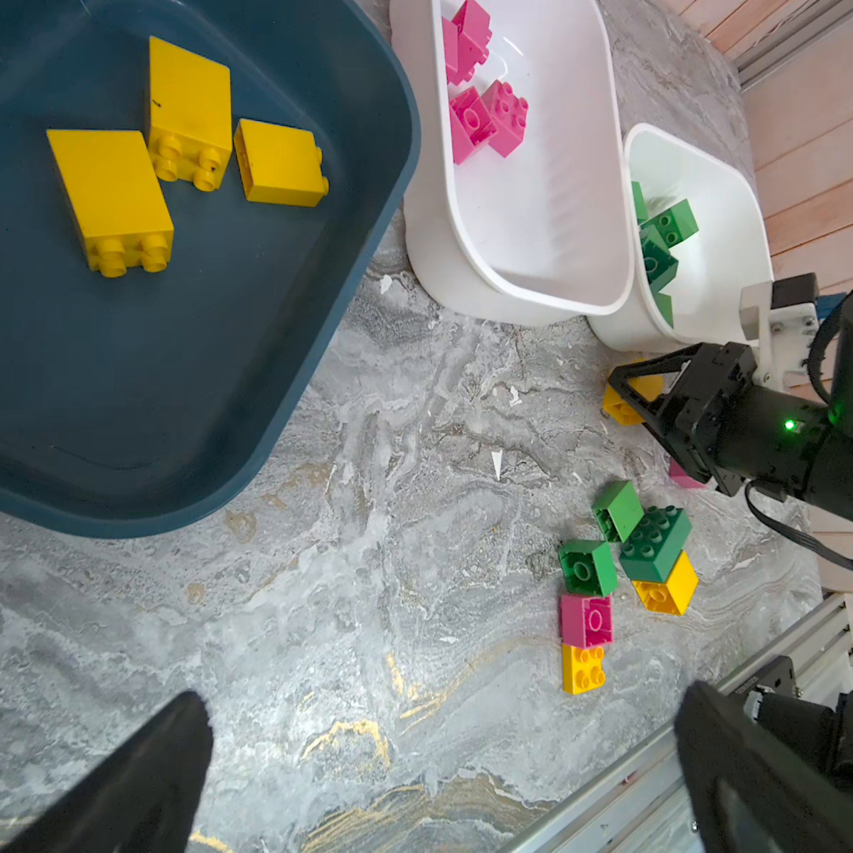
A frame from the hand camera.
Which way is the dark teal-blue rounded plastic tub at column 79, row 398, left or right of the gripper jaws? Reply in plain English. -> Left, I think.
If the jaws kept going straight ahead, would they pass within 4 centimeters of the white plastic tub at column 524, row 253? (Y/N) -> N
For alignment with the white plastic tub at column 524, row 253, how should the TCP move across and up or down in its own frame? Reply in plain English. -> Move the gripper 6.9 centimeters to the right and 4.3 centimeters up.
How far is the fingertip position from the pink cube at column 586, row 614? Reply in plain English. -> About 27.1 centimeters.
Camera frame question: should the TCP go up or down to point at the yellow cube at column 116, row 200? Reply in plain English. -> Should be up.
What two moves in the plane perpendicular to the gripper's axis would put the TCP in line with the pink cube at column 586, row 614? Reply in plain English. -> To center the pink cube at column 586, row 614 on the tool axis, the gripper moves 10.5 centimeters to the right and 16.6 centimeters down.
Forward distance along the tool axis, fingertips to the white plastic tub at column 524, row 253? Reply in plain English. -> The white plastic tub at column 524, row 253: 32.6 centimeters.
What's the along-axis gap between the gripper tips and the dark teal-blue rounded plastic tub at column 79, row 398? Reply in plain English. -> 12.5 centimeters more.
